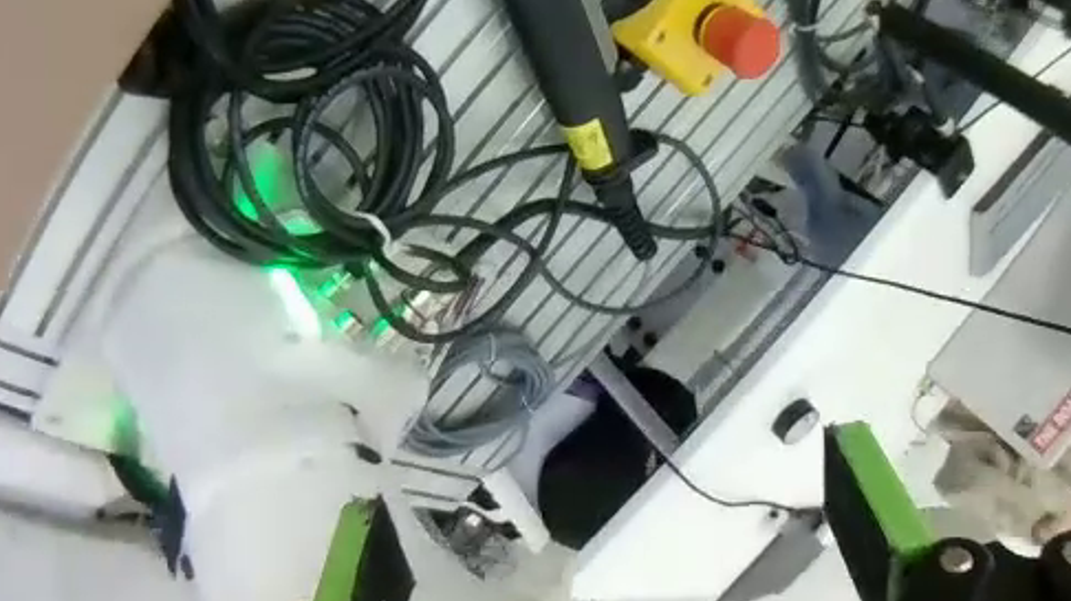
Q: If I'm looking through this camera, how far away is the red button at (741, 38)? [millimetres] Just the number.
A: 450
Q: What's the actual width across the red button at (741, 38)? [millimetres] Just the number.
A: 48
